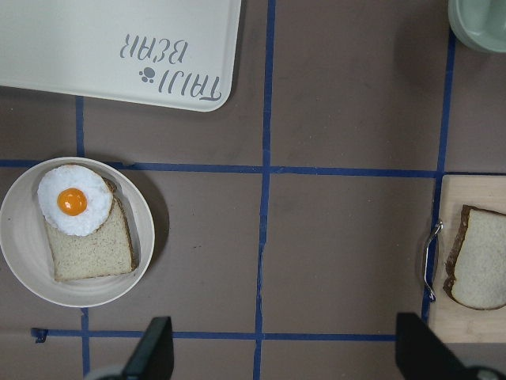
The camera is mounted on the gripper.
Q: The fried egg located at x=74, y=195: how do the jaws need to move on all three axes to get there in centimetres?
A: Left 24 cm, up 2 cm and forward 31 cm.
